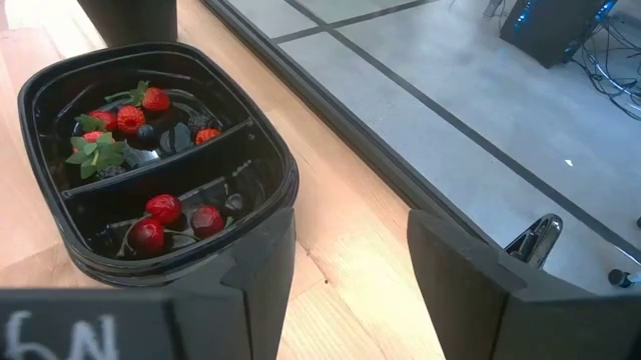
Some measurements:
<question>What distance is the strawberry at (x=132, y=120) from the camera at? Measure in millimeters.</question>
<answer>The camera is 291 mm from the strawberry at (x=132, y=120).</answer>
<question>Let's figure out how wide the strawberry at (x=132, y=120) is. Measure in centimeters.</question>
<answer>Roughly 2.3 cm.</answer>
